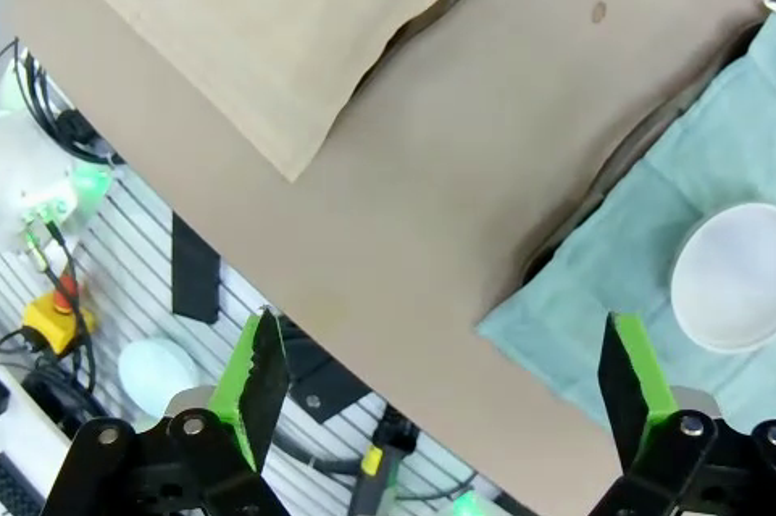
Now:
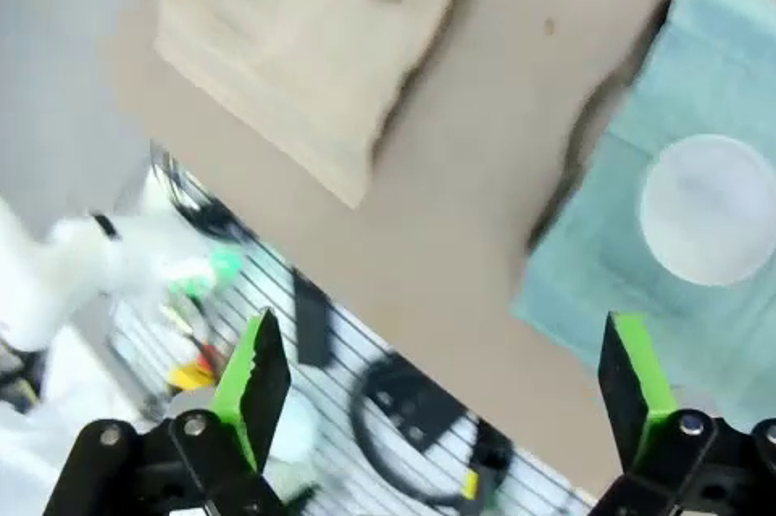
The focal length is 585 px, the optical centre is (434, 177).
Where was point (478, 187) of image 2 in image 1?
[466, 186]
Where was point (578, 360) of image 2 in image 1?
[546, 387]
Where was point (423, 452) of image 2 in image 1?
[322, 421]
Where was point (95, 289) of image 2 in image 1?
out of view
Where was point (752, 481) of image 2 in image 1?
on the gripper
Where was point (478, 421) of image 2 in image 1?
[393, 402]
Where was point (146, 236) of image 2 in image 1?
[1, 158]
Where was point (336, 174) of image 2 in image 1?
[274, 133]
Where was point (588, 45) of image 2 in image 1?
[638, 47]
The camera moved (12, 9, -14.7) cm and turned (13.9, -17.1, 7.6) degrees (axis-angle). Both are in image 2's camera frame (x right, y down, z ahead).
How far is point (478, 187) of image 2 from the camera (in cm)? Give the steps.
Same point in image 1: (466, 186)
Lens distortion: small
With the camera's turn undone = (466, 186) rotated by (-13.9, 17.1, -7.6) degrees = (666, 320)
Disparity in x = 666 - 478 = 188 px
Pixels from centre = 666 - 434 = 232 px
Depth = (focal length × move right - pixels from centre × move ahead) / disparity = (585 × 12 - 232 × (-14.7)) / 188 = (7020 - (-3410.4)) / 188 = 10430.4 / 188 = 55.5 cm
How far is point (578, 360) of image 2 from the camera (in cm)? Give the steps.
Same point in image 1: (546, 387)
Lens distortion: too large to triangulate
Depth by eye ≈ 51.3 cm
